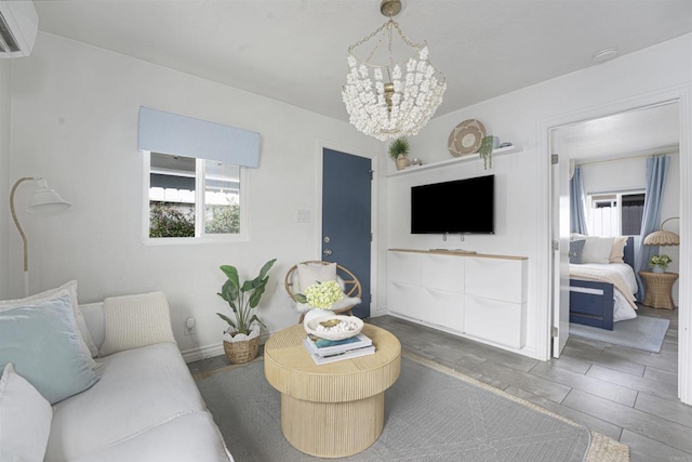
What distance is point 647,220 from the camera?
4.75m

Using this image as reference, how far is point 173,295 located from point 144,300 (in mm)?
581

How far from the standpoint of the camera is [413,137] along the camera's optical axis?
3.94 m

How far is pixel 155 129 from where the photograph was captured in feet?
7.88

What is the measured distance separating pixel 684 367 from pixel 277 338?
111 inches

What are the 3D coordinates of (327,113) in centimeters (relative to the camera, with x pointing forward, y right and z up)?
(348, -23, 141)

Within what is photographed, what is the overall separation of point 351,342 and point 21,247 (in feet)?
7.77

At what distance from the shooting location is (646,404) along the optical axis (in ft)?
6.53

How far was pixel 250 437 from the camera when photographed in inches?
65.6

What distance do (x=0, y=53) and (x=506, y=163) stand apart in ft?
12.2

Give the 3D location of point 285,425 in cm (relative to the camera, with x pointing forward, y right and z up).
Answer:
(164, -34, -110)

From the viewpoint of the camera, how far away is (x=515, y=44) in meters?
2.20

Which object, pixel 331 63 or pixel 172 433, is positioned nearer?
pixel 172 433

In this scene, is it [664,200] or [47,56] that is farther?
[664,200]

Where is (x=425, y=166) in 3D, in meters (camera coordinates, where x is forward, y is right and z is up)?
(3.45, 0.94, 0.77)

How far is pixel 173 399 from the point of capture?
129 cm

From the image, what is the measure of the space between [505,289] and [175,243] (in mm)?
3118

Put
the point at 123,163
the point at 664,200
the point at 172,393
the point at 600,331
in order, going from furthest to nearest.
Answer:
the point at 664,200 > the point at 600,331 > the point at 123,163 > the point at 172,393

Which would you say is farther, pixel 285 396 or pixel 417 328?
pixel 417 328

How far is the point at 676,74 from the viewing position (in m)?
2.09

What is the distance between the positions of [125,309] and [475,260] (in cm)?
304

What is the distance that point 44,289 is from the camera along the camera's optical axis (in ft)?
6.84

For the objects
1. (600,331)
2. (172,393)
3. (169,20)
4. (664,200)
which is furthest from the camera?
(664,200)
